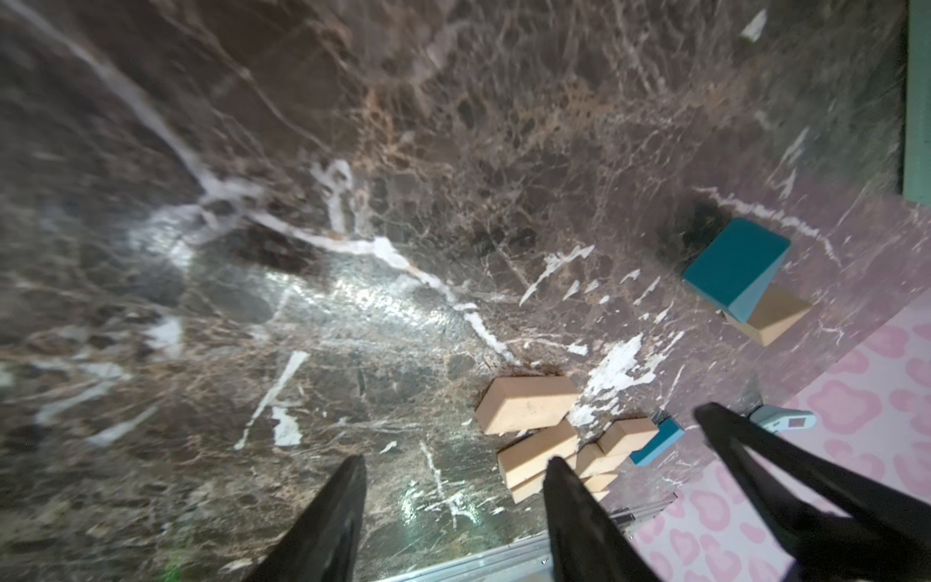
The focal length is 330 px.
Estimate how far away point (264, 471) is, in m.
0.150
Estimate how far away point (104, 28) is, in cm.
6.2
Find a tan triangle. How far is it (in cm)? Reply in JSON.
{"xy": [773, 317], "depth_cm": 22.3}
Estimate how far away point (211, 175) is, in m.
0.081
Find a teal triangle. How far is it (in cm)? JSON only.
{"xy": [735, 262], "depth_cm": 17.6}
